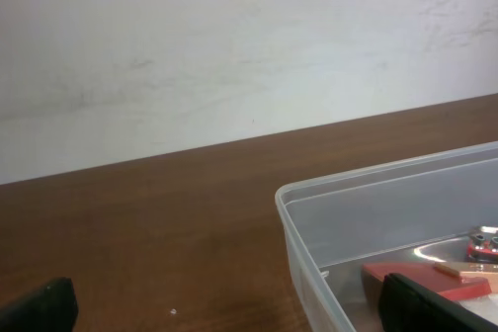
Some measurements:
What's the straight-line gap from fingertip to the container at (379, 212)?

Roughly 0.255 m.

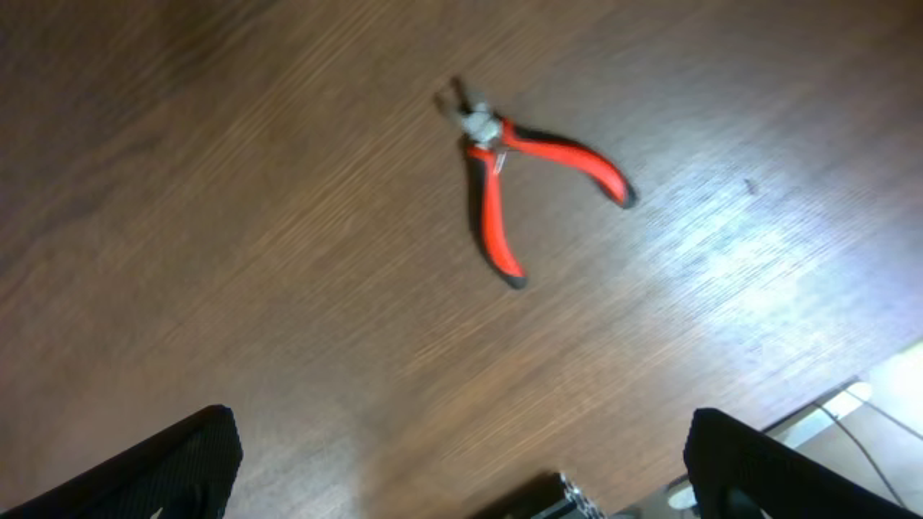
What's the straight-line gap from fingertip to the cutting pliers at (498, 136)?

Roughly 0.167 m.

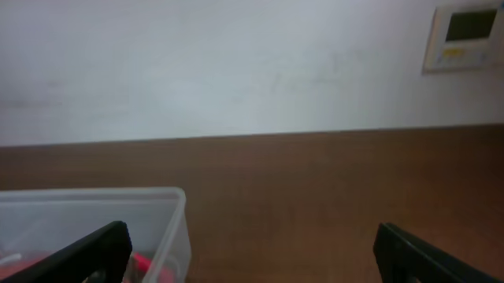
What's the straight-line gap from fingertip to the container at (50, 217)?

Roughly 0.369 m.

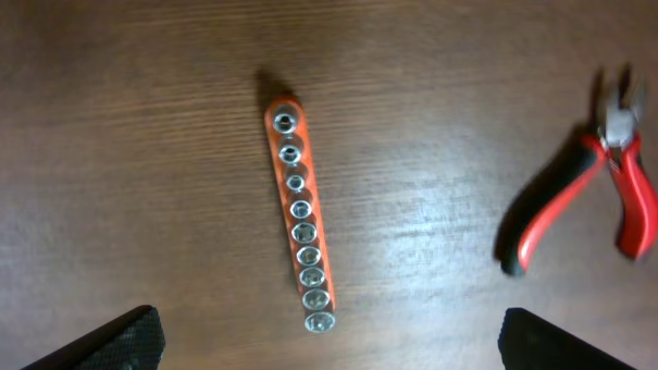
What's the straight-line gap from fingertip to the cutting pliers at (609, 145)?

Roughly 0.160 m.

